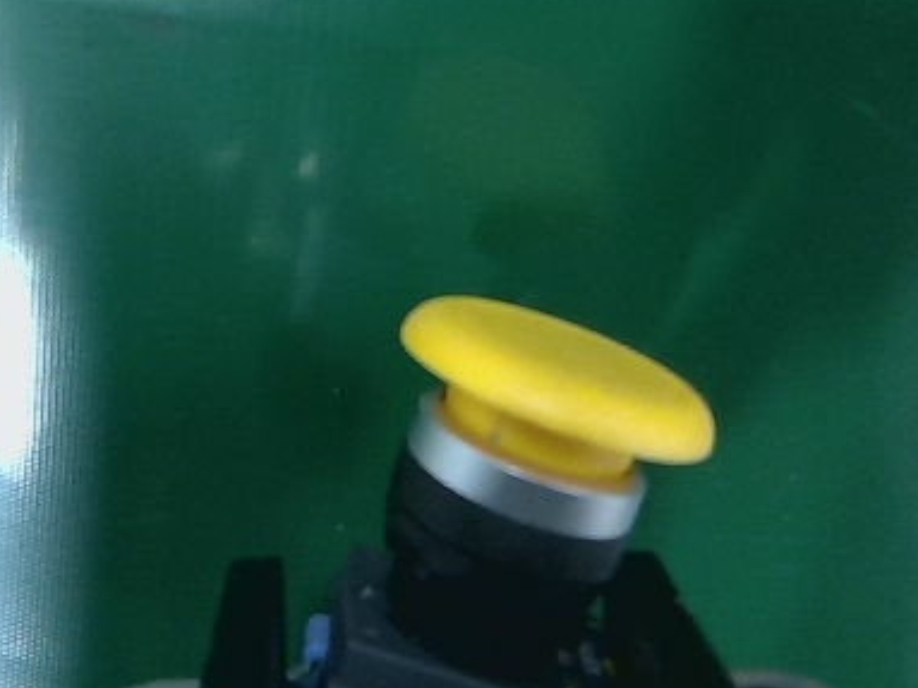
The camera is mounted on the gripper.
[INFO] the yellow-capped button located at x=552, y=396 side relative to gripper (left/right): Right.
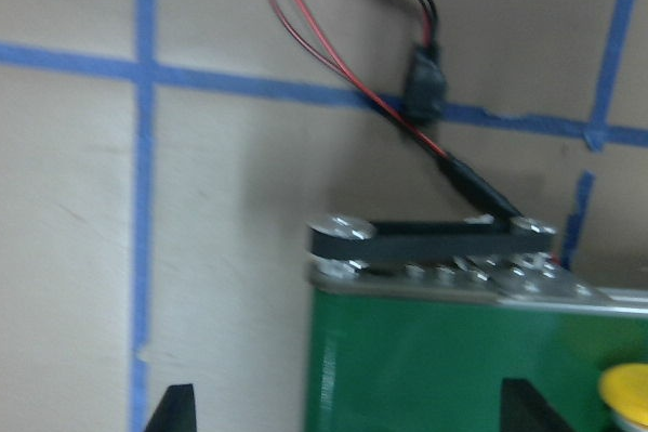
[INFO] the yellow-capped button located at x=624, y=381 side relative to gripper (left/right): Right.
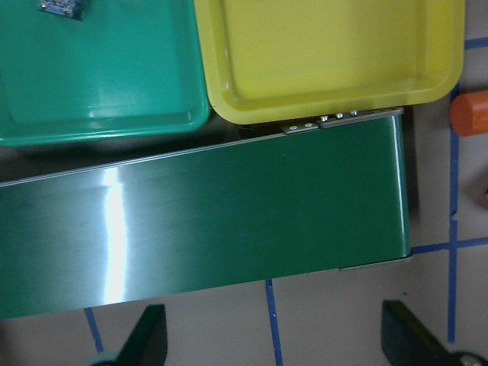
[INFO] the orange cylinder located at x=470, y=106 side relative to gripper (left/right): Right.
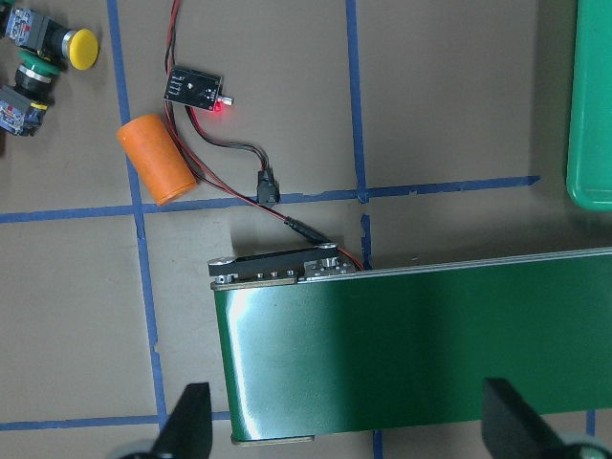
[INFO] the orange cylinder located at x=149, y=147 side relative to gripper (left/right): Left.
